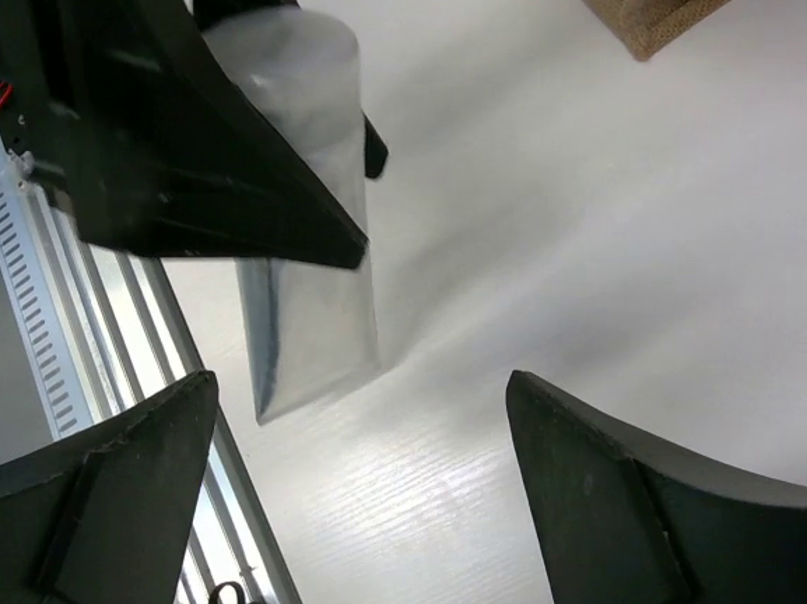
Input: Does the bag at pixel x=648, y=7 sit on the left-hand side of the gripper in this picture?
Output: no
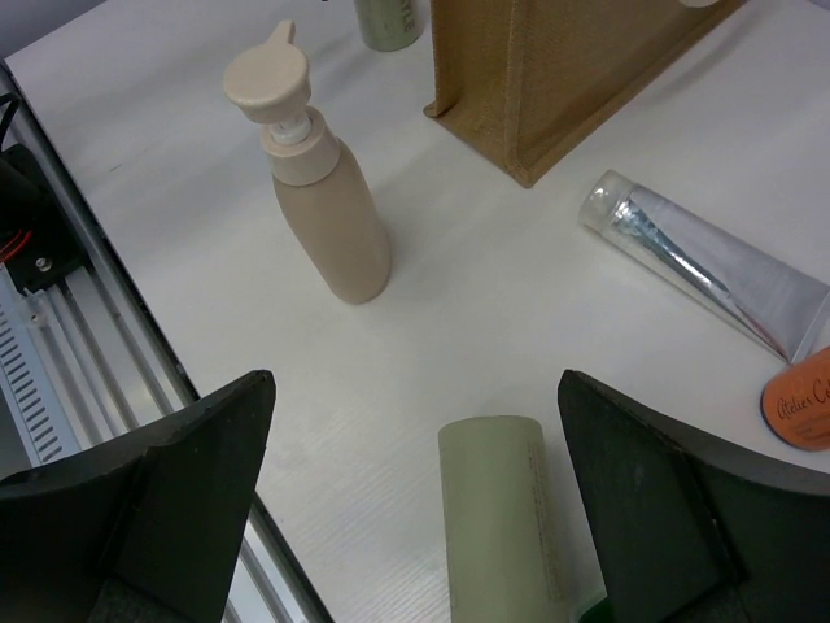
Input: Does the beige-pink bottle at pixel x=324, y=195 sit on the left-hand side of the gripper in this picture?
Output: yes
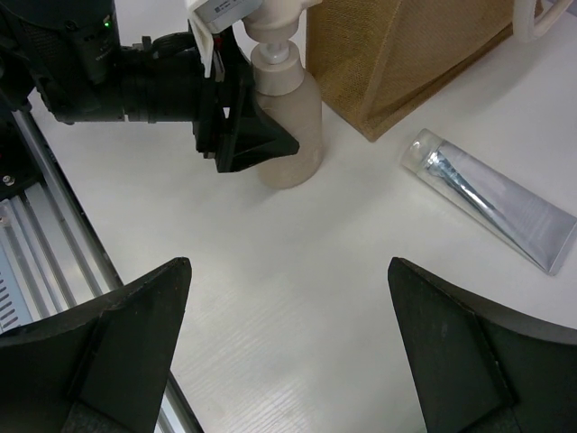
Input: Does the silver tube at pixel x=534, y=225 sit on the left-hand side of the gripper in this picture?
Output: no
